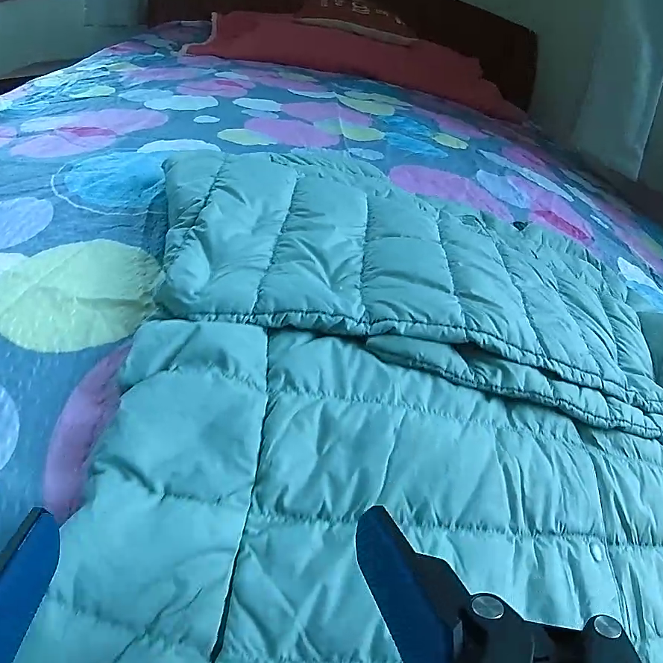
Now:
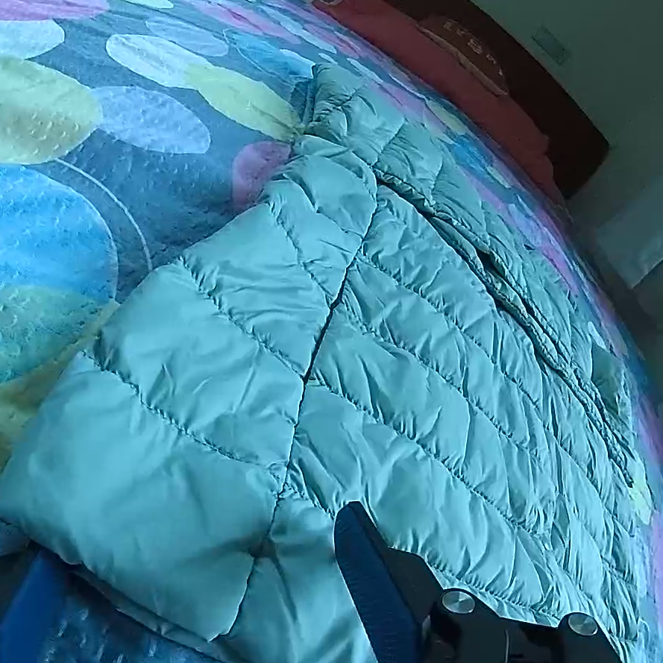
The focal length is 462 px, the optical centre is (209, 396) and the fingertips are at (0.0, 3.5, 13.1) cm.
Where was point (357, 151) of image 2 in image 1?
[220, 305]
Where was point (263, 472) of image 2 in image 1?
out of view
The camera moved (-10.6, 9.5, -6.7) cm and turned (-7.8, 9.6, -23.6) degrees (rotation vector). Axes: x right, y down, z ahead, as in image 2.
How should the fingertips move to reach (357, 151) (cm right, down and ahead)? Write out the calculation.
In image 1: (220, 305)
Lens distortion: too large to triangulate
Depth by eye ≈ 27.0 cm
Right of the camera ≈ 10.1 cm
Down from the camera ≈ -16.7 cm
Offset = (right, down, depth) - fingertips = (10.1, -16.7, 27.0) - (0.0, 3.5, 13.1) = (10.1, -20.2, 13.9) cm
Between the fingers? no
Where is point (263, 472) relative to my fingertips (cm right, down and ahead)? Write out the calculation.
In image 1: out of view, so can't triangulate
Depth by eye ≈ 13.3 cm
Right of the camera = (x - centre x) · depth / focal length = (263 - 209) · 13.3 / 462 = 1.6 cm
Down from the camera = (y - centre y) · depth / focal length = (472 - 396) · 13.3 / 462 = 2.2 cm
Offset = (right, down, depth) - fingertips = (1.6, 2.2, 13.3) - (0.0, 3.5, 13.1) = (1.6, -1.3, 0.2) cm
Between the fingers? maybe
